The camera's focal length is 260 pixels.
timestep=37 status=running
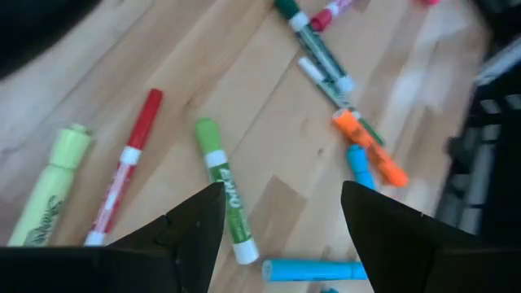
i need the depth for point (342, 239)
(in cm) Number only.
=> 27.5
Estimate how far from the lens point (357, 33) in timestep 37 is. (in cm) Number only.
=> 30.9
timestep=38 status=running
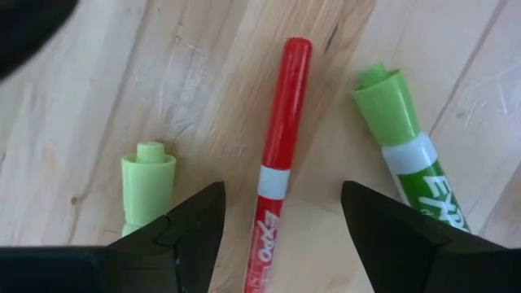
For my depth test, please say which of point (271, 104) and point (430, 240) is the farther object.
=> point (271, 104)
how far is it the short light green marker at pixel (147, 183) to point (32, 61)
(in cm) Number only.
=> 6.3
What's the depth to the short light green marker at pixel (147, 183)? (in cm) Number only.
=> 9.1
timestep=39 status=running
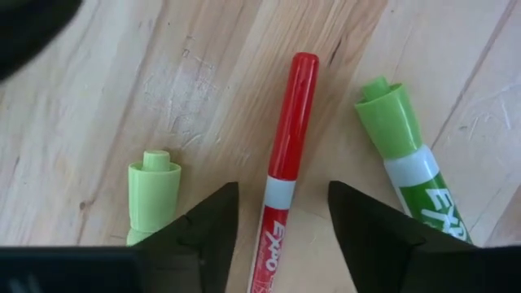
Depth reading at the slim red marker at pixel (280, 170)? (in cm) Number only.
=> 9.7
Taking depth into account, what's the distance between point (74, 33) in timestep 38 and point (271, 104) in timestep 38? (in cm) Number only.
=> 7.6
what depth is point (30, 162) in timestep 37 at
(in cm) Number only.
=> 16.4
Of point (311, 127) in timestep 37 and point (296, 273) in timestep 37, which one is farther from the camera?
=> point (311, 127) in timestep 37
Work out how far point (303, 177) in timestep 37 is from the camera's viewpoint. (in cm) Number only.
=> 25.9
